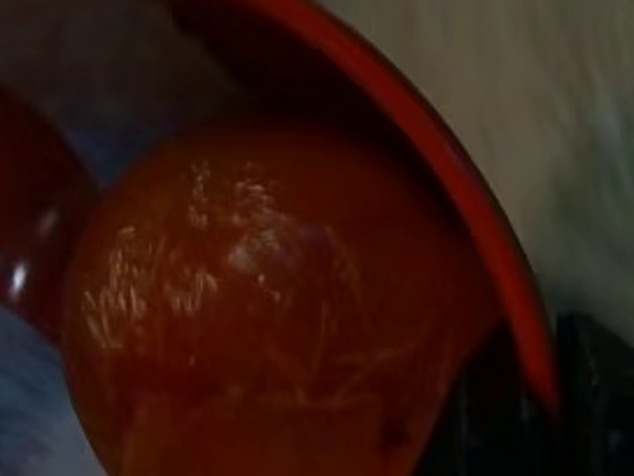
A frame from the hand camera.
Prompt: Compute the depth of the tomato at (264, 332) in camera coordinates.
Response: 12.2 centimetres

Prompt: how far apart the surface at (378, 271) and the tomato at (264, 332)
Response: 1.7 centimetres

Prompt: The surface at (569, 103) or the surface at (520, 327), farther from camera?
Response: the surface at (569, 103)

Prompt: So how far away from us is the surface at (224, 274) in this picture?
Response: 12.3 centimetres

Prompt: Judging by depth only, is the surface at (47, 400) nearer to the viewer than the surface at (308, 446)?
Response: no

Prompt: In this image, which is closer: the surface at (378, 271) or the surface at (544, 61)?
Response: the surface at (378, 271)

